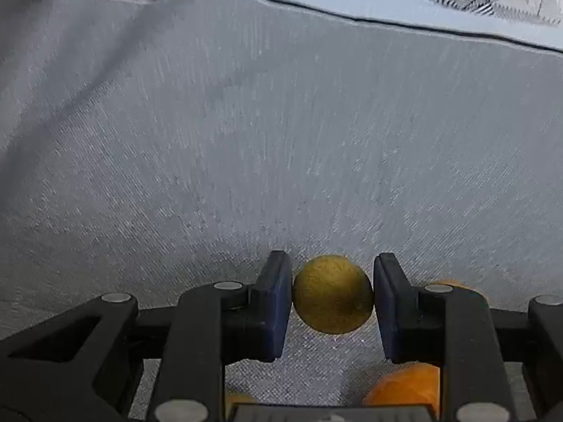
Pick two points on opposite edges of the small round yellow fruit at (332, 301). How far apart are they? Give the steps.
Real size ≈ 2.3 cm
Edge pixels: (332, 255), (332, 334)
Apparent size = 334 - 255 = 79 px
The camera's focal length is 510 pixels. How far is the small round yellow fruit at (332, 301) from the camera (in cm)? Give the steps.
Distance from the camera = focal length × real size / apparent size = 510 × 2.3 / 79 = 14.8 cm
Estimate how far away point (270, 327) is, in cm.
10.0
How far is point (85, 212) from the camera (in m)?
0.214
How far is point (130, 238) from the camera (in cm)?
21.3
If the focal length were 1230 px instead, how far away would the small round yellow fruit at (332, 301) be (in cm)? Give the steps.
Distance from the camera = focal length × real size / apparent size = 1230 × 2.3 / 79 = 35.8 cm
